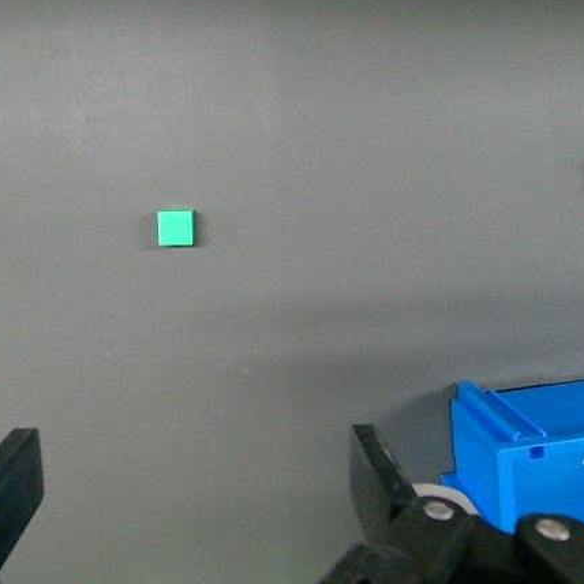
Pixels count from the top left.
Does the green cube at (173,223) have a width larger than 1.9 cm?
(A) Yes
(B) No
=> (A) Yes
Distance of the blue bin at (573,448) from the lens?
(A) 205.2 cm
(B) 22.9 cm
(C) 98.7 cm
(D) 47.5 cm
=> (D) 47.5 cm
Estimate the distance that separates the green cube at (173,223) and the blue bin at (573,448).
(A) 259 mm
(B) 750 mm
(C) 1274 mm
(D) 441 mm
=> (D) 441 mm
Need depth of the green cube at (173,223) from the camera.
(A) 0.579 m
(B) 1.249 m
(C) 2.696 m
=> (A) 0.579 m
